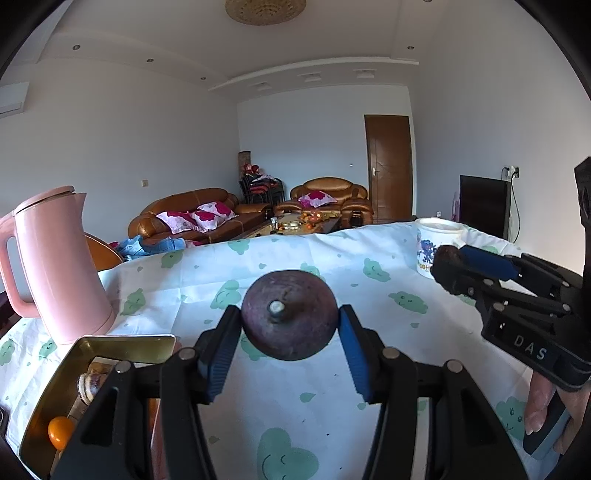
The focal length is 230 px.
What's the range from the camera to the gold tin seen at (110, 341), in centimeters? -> 18.4 cm
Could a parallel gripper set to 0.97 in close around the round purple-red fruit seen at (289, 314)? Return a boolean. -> False
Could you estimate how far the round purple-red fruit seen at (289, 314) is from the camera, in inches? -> 3.8 in
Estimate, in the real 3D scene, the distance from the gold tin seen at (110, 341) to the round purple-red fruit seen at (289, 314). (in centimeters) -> 23.5 cm
